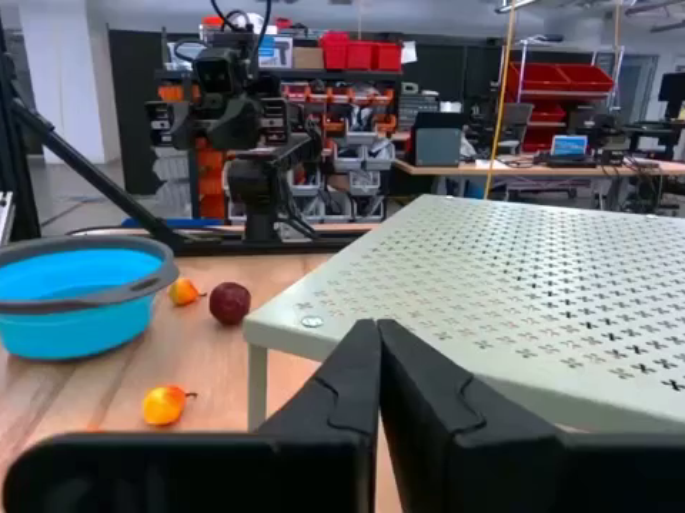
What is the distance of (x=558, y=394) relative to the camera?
15.4cm

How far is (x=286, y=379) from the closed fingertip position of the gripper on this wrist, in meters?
0.326

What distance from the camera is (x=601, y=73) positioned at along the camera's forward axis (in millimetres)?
4493

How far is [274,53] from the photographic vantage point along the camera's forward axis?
88.68 inches

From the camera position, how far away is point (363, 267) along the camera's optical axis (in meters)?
0.261

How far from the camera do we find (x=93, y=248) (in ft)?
1.770

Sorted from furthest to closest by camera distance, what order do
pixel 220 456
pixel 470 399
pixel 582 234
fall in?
pixel 582 234 > pixel 470 399 > pixel 220 456

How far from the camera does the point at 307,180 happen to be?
94.09 inches

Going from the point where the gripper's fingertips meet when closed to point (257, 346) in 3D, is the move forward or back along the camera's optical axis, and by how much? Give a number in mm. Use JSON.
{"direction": "forward", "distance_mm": 94}

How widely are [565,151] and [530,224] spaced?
2557 mm

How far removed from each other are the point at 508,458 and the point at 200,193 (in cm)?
281.5

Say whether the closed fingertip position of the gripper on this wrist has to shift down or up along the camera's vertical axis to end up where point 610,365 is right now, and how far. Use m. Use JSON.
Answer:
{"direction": "down", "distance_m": 0.020}

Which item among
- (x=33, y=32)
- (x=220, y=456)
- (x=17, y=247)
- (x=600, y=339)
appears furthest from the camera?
(x=33, y=32)

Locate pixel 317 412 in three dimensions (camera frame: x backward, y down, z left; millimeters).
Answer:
(-63, 21, 3)

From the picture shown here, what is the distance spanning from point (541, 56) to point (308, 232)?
4.909 metres

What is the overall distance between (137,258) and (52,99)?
16.449ft

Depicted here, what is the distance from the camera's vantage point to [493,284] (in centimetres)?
23.8

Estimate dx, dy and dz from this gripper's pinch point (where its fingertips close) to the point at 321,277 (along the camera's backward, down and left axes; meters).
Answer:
(-0.136, -0.008, 0.018)

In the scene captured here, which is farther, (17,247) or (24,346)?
(17,247)

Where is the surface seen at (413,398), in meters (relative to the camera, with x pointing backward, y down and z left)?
(-0.073, 0.022, -0.011)

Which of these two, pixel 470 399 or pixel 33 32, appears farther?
pixel 33 32

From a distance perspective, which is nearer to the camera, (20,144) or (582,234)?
(582,234)

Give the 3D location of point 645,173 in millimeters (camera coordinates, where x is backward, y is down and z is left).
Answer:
(-2475, -441, -1601)

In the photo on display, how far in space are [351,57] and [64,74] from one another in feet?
11.991

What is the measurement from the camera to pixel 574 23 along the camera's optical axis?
479.1cm

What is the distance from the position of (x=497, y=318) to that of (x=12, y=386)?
41.1cm

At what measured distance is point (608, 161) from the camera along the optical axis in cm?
256.9
